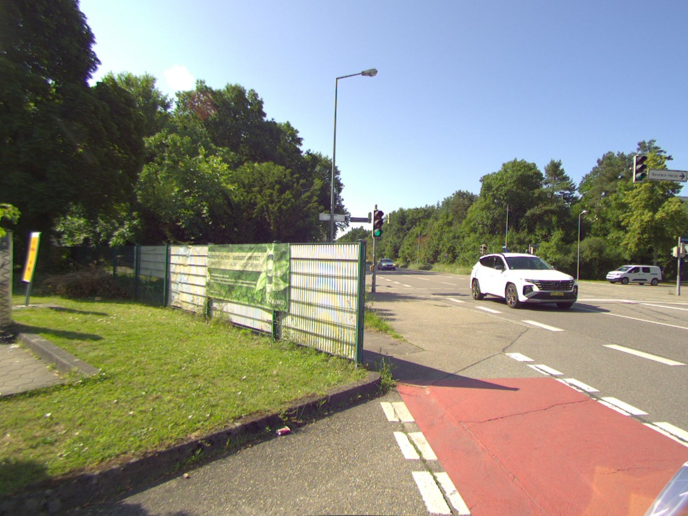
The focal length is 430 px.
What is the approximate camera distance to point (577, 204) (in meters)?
63.1

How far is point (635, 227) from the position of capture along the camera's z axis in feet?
141

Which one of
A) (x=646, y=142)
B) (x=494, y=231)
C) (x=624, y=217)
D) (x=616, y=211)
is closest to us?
(x=624, y=217)

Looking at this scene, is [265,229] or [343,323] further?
[265,229]

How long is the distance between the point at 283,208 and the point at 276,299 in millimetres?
9140

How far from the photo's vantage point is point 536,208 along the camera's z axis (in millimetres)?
54095

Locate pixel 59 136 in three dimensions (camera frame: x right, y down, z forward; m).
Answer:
(-8.58, -3.52, 13.06)

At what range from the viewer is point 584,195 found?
64.3 metres

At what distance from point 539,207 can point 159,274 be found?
177 feet

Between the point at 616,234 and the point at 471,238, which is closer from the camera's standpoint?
the point at 616,234

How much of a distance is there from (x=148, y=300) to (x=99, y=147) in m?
5.98

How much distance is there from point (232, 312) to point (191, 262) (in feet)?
7.08

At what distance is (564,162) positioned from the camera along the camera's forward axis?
2198 inches

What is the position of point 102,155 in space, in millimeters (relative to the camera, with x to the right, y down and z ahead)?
(-8021, -3271, 14336)

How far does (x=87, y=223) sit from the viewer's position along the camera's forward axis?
40184 mm

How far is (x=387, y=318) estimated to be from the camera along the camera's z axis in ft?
32.5

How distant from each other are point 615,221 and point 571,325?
51.0m

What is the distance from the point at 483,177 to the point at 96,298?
70.5 meters

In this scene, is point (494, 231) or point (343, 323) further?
point (494, 231)

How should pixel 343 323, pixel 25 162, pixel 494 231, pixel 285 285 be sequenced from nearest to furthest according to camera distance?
pixel 285 285 → pixel 343 323 → pixel 25 162 → pixel 494 231

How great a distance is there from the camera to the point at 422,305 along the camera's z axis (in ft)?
42.5

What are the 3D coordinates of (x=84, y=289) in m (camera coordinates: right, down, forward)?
(-6.70, 0.78, 11.20)

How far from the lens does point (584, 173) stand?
6669 cm
